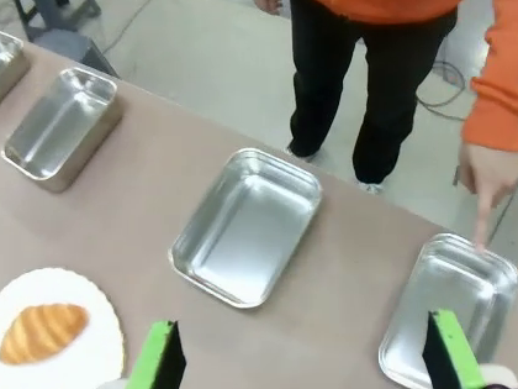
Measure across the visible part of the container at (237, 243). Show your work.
Actual span: about 12.7 cm
Edge pixels: (203, 200), (292, 252)
Span in pixels = sqrt((292 - 203)^2 + (252 - 200)^2) = 103 px
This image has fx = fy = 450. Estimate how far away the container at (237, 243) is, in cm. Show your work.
Distance from the camera = focal length * actual span / span in pixels = 450 * 12.7 / 103 = 55.5 cm
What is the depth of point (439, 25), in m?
0.798
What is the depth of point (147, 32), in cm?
200.6
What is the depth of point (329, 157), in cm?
163.4
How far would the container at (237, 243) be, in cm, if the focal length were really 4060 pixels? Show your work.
Distance from the camera = focal length * actual span / span in pixels = 4060 * 12.7 / 103 = 500.6 cm
